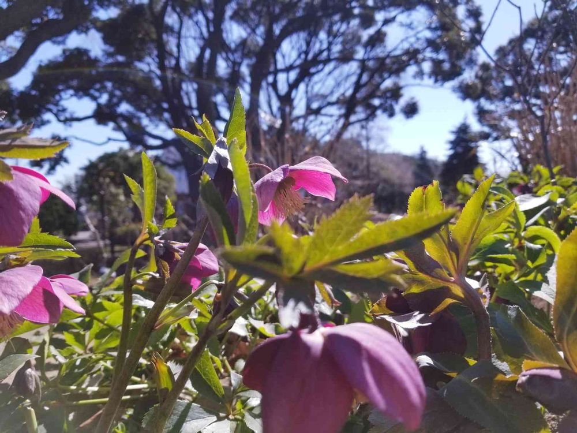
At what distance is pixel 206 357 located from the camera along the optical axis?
0.34 m

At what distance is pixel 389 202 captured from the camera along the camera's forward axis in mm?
12742

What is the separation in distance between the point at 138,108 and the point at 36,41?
2569 millimetres

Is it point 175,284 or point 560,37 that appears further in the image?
point 560,37

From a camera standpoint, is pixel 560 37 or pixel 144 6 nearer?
pixel 560 37

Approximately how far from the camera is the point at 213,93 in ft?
28.5

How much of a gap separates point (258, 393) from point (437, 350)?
14 centimetres

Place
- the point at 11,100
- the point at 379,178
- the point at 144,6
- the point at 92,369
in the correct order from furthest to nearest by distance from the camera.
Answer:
the point at 379,178 → the point at 144,6 → the point at 11,100 → the point at 92,369

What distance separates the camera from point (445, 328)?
29cm

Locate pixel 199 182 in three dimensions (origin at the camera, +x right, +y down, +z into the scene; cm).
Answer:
(-4, -1, 20)

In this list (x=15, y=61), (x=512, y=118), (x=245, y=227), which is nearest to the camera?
(x=245, y=227)

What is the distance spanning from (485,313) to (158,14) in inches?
380

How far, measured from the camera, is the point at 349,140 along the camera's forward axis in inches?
433

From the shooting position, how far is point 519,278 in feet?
1.70

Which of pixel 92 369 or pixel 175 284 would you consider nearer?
pixel 175 284

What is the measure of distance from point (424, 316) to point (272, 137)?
172 inches

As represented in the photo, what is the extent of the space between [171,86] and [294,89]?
2.52 m

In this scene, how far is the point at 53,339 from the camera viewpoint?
548 millimetres

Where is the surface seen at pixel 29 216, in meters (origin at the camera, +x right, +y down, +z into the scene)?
(-0.12, 0.00, 0.21)

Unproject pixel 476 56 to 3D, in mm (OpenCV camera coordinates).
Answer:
(3951, -3369, 9586)

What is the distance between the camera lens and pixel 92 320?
0.53 meters

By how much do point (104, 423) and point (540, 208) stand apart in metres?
0.59

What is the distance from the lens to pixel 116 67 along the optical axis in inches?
324
